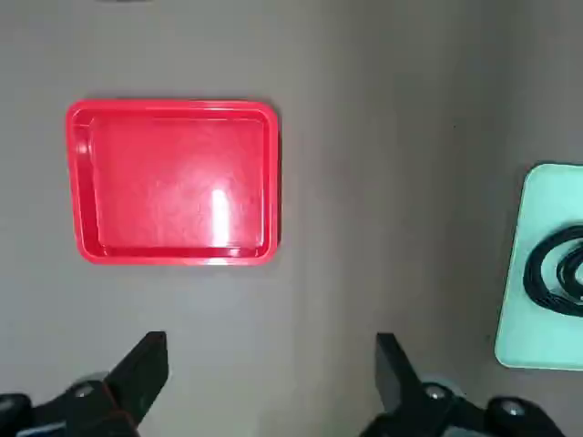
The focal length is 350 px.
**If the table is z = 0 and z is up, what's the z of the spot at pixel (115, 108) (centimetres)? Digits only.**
2.5

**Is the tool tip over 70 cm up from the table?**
no

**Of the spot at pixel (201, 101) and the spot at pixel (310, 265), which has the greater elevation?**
spot at pixel (201, 101)

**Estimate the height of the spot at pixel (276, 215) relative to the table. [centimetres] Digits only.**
2.4

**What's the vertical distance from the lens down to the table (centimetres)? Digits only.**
60.5

